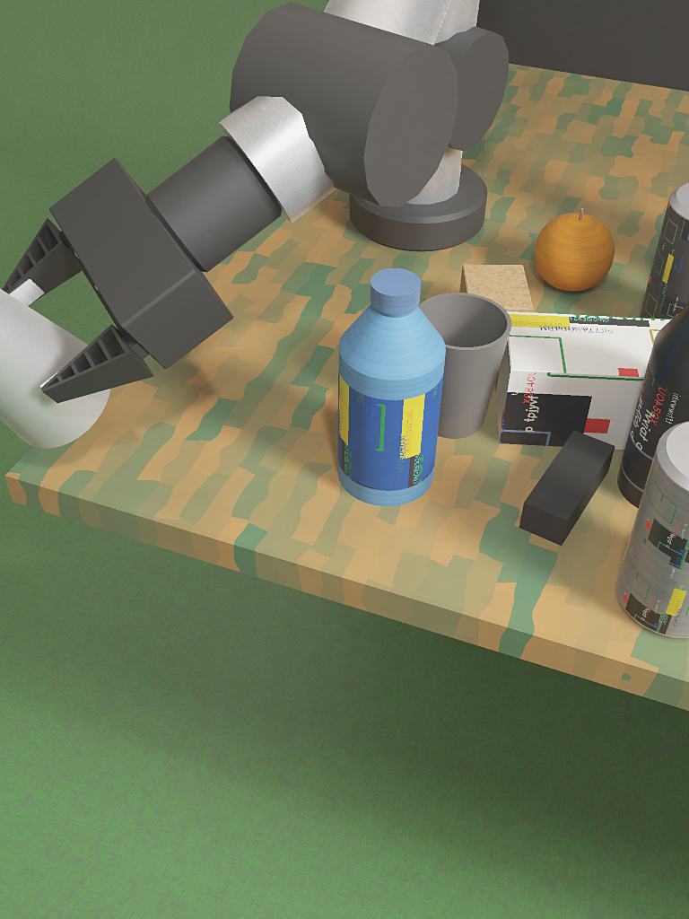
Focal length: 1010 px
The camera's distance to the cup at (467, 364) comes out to 676 mm.
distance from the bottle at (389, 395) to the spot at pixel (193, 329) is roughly 126 mm
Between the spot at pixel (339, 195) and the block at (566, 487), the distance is 456 mm.
